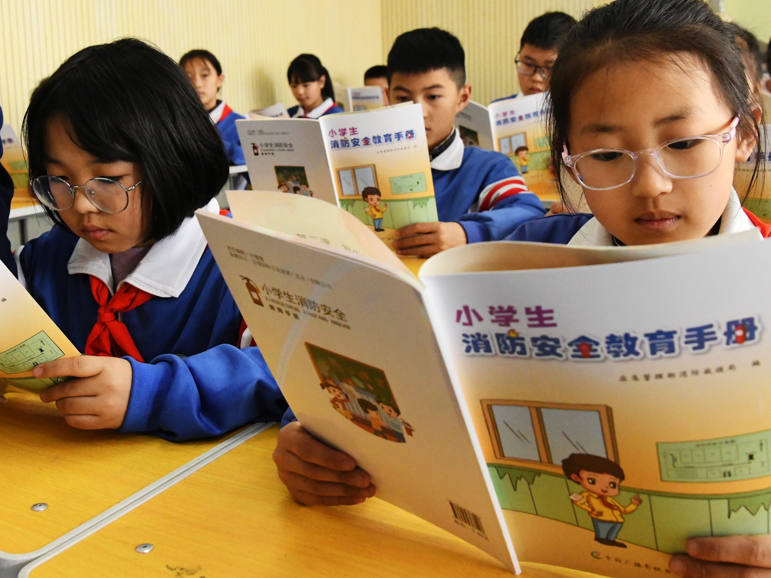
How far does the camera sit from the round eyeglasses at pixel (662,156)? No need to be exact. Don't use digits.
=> ninety centimetres
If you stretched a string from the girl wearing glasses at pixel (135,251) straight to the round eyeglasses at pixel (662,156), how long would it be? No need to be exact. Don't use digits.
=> fifty-eight centimetres
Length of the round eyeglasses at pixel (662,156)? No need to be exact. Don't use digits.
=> fourteen centimetres
